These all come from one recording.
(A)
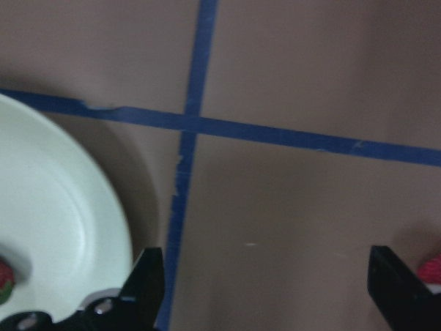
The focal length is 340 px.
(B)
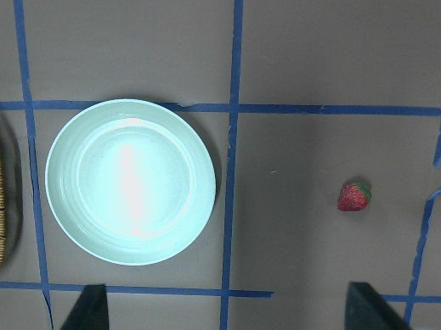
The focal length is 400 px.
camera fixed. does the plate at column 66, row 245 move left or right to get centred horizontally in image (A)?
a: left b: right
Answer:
b
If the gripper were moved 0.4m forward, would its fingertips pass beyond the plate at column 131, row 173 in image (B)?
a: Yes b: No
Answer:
a
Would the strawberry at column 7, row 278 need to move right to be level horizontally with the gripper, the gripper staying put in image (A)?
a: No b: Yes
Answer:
b
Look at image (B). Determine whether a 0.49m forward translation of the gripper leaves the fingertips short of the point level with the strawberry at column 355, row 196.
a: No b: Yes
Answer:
a
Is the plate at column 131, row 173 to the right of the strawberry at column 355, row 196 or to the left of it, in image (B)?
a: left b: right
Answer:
a
